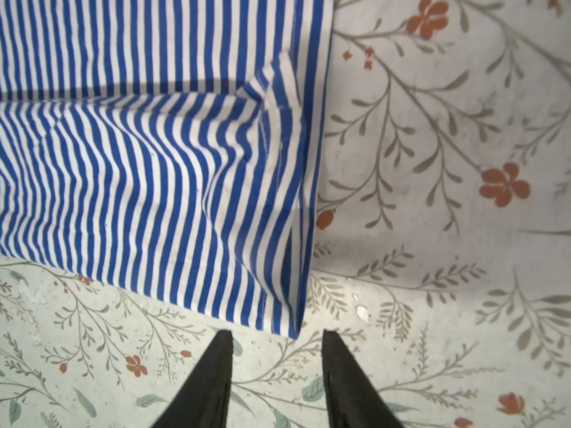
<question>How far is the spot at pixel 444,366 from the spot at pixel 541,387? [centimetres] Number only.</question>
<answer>4.2</answer>
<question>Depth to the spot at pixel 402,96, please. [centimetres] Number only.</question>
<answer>11.2</answer>
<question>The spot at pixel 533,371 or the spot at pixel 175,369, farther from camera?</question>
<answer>spot at pixel 175,369</answer>
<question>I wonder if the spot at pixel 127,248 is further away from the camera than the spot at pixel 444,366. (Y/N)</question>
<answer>Y</answer>
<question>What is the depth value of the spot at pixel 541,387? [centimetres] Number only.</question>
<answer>12.3</answer>
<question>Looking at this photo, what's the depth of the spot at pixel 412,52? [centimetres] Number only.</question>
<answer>10.8</answer>
